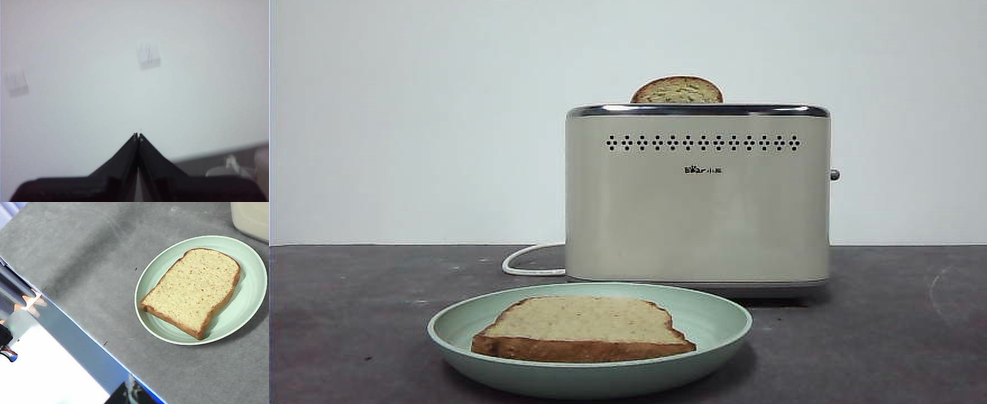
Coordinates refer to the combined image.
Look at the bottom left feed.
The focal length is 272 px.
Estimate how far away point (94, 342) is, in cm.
48.5
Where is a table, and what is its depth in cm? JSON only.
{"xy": [83, 259], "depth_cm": 58.6}
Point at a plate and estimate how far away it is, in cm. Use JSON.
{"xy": [247, 307], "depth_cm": 39.3}
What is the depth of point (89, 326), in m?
0.498
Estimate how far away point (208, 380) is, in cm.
37.5
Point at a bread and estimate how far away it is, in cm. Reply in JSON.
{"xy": [194, 289], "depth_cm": 41.9}
